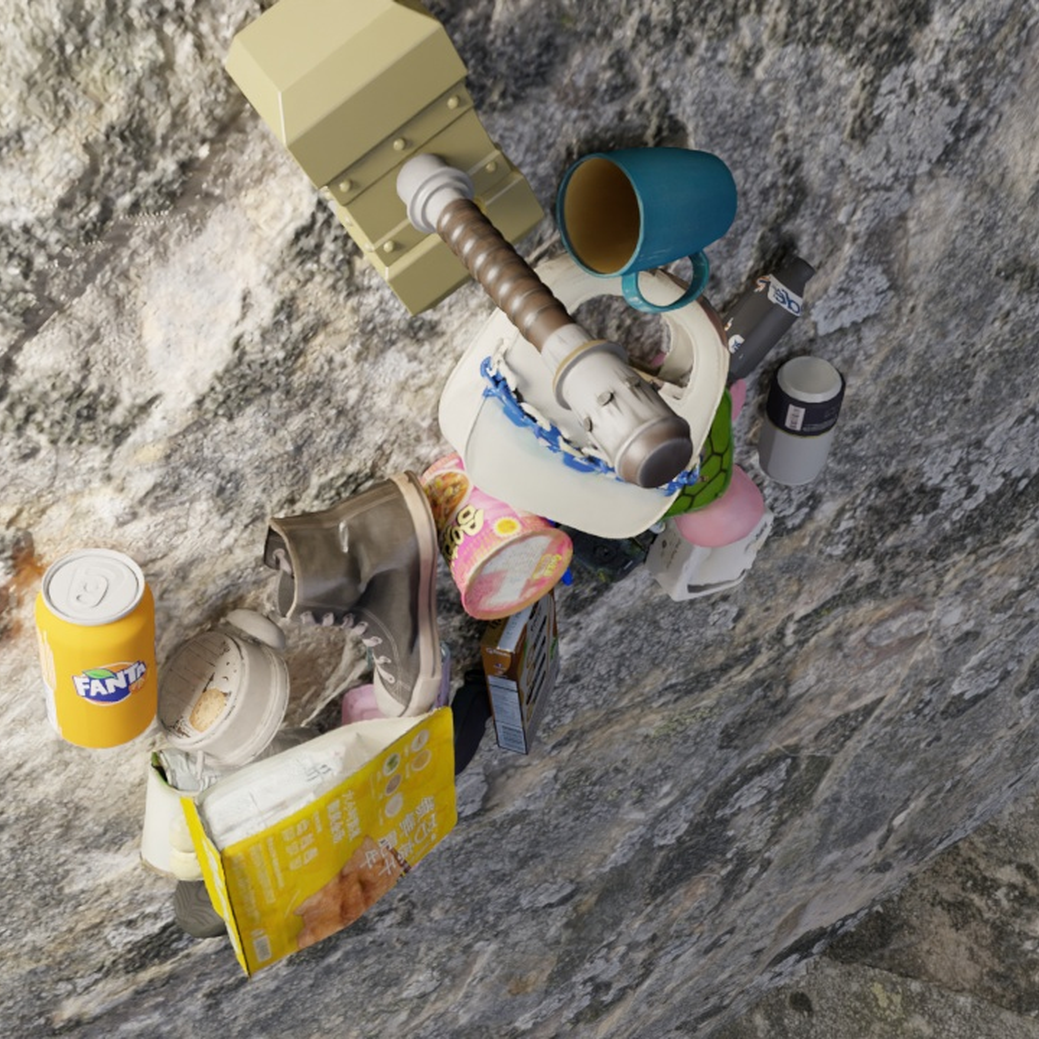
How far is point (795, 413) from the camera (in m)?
1.171
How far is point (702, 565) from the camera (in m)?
1.240
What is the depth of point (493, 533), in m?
0.988
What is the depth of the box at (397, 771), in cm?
120.3
